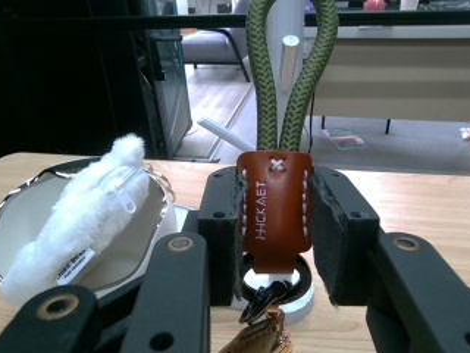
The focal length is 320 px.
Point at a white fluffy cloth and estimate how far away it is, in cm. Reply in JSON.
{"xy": [106, 191], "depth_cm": 20.2}
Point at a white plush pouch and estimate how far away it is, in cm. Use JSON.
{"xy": [81, 221], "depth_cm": 18.1}
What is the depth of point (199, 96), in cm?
279.4
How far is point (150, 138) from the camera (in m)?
1.527
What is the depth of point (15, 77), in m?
1.169
